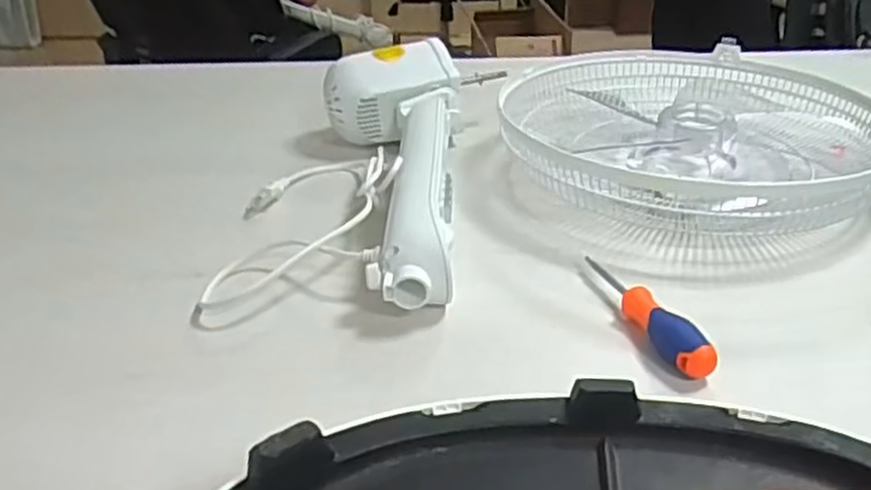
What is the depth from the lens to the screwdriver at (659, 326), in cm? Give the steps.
Edges: (586, 256), (707, 376)
Actual span across the view ≈ 14.2 cm
Span in pixels = √((707 - 586)² + (376 - 256)²) = 170 px
Focal length ≈ 760 px
Distance from the camera = focal length · actual span / span in pixels = 760 · 14.2 / 170 = 63.5 cm
